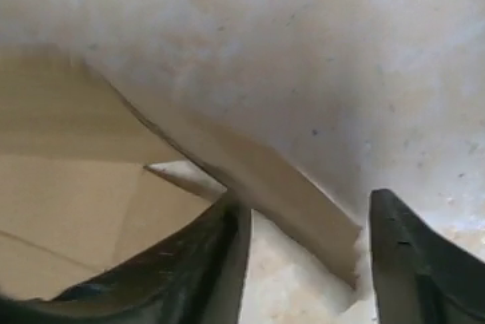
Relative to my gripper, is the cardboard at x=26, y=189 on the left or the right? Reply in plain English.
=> Pretty sure it's left.
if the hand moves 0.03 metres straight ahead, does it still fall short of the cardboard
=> yes
